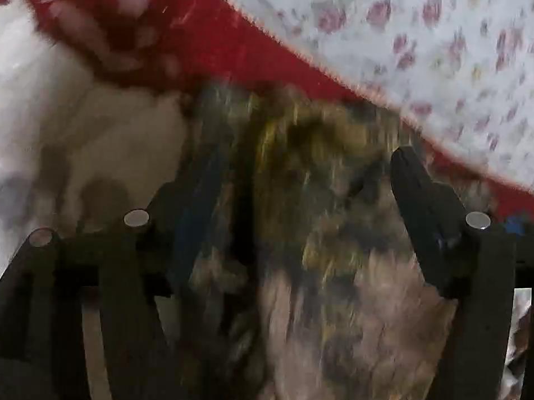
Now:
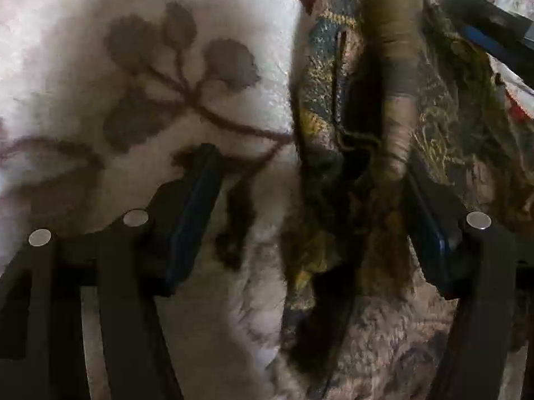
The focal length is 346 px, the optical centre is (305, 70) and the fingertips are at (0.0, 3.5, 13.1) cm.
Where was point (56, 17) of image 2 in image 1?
out of view
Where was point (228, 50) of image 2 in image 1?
[104, 187]
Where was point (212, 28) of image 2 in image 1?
[88, 165]
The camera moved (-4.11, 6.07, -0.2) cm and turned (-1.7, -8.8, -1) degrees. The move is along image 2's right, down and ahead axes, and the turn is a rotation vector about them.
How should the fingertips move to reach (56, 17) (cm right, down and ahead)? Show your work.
In image 1: out of view, so can't triangulate
Estimated depth ≈ 11.1 cm
Right of the camera ≈ -9.9 cm
Down from the camera ≈ -2.1 cm
From the fingertips = (right, down, depth) − fingertips = (-9.9, -2.1, 11.1) − (0.0, 3.5, 13.1) = (-9.9, -5.6, -2.0) cm
Between the fingers? no
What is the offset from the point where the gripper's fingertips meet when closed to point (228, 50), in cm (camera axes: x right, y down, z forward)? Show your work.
In image 1: (104, 187)
Lens distortion: too large to triangulate
Estimated depth ≈ 15.8 cm
Right of the camera = (x − centre x) × depth / focal length = (228 − 305) × 15.8 / 346 = -3.5 cm
Down from the camera = (y − centre y) × depth / focal length = (50 − 70) × 15.8 / 346 = -0.9 cm
From the fingertips = (right, down, depth) − fingertips = (-3.5, -0.9, 15.8) − (0.0, 3.5, 13.1) = (-3.5, -4.4, 2.7) cm
Between the fingers? no
